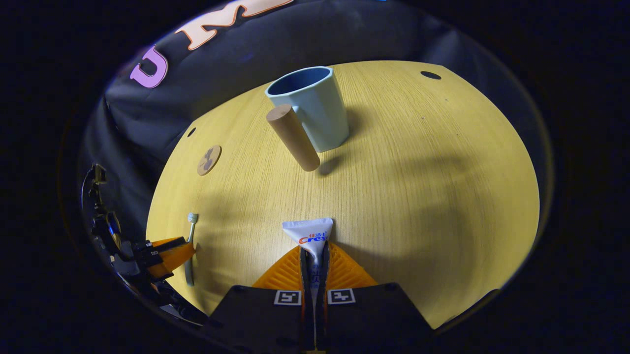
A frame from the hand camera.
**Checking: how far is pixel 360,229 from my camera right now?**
about 143 mm

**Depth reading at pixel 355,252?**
about 134 mm

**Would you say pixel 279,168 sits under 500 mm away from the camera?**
yes

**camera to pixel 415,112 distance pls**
about 182 mm

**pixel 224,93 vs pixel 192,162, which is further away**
pixel 224,93

